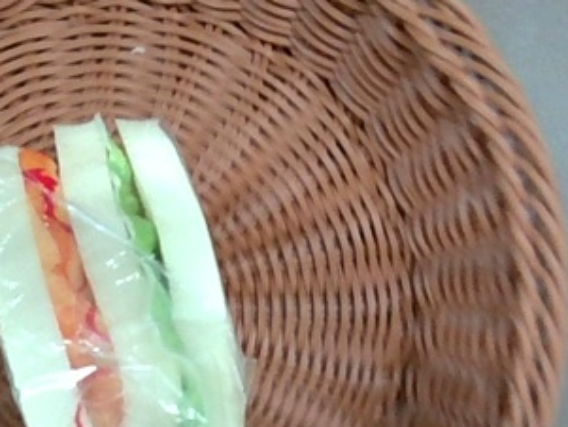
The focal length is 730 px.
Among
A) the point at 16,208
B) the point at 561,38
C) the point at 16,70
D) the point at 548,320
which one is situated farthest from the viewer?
the point at 561,38

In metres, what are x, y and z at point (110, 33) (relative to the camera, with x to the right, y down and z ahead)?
(-0.061, -0.062, 0.258)

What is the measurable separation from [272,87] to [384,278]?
0.256 ft

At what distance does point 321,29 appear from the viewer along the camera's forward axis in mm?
245

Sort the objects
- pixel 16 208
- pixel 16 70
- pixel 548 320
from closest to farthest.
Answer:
pixel 16 208 → pixel 548 320 → pixel 16 70

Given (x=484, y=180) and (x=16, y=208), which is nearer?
(x=16, y=208)

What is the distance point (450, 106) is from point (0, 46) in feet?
0.502

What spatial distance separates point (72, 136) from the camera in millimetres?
160

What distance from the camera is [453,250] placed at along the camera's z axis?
24.8cm

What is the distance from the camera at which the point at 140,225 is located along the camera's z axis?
0.146 m

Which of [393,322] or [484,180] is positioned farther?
[393,322]

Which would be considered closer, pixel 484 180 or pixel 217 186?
pixel 484 180

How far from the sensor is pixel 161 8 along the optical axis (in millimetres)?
258

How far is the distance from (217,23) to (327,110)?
48 mm

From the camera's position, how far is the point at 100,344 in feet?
0.421

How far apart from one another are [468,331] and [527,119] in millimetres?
69

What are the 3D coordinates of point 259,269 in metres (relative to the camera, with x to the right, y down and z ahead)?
(-0.009, 0.020, 0.263)

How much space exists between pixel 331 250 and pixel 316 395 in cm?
5.4

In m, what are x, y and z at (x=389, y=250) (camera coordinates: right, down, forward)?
(0.037, 0.014, 0.267)

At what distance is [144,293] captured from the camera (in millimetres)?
135

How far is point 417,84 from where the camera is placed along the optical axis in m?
0.232

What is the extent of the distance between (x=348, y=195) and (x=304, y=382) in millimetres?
70

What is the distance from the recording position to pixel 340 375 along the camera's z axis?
268 mm
